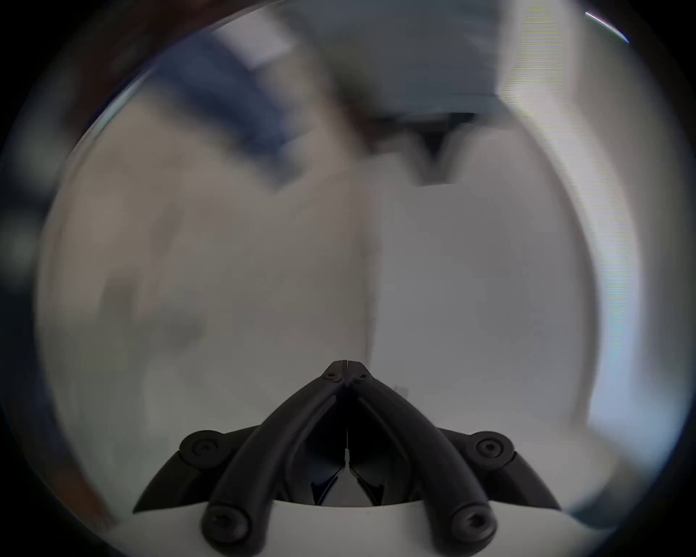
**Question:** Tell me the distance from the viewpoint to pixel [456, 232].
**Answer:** 45.6 inches

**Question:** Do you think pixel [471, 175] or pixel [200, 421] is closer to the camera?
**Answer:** pixel [200, 421]

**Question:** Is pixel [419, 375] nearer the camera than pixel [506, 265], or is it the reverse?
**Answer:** pixel [506, 265]

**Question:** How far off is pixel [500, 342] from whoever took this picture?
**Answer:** 40.9 inches

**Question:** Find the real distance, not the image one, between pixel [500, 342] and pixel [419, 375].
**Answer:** 22.7 inches

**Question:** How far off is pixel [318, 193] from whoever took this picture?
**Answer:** 18.1 inches

